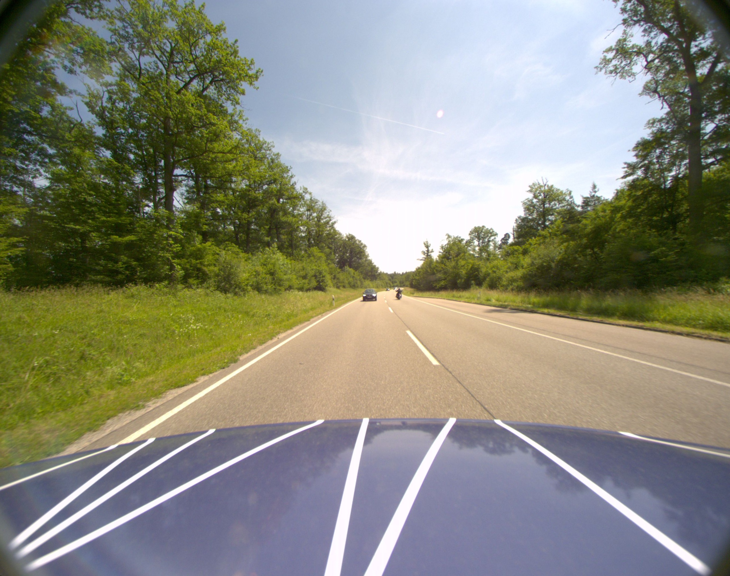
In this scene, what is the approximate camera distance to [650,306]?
36.6ft

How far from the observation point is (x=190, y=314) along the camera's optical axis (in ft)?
40.0

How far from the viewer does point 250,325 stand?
13.8m

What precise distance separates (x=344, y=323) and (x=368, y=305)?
39.0 feet

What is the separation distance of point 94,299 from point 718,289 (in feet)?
93.0

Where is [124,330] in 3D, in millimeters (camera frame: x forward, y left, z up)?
(8525, 8052, -1313)

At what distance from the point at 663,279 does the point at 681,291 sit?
2.72 m

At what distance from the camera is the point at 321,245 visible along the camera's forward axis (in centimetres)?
7065

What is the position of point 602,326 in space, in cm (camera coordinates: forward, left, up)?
(933, -860, -131)

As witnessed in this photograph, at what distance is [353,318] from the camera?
47.0 feet

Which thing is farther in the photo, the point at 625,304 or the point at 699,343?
the point at 625,304

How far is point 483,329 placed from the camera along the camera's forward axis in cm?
971

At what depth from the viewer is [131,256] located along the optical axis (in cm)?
1741

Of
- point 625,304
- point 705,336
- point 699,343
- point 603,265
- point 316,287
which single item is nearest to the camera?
point 699,343

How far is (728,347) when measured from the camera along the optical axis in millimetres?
6046

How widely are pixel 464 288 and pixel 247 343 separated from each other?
128 ft

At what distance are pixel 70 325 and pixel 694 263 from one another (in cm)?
2866

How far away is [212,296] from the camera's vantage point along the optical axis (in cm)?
1663

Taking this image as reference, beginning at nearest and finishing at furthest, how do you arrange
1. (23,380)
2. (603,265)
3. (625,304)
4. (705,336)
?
(23,380)
(705,336)
(625,304)
(603,265)

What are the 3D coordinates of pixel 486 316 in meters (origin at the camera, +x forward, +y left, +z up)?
(13.38, -6.25, -1.34)

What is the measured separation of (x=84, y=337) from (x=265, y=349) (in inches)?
186

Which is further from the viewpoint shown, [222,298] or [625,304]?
[222,298]

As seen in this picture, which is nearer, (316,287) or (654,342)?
(654,342)
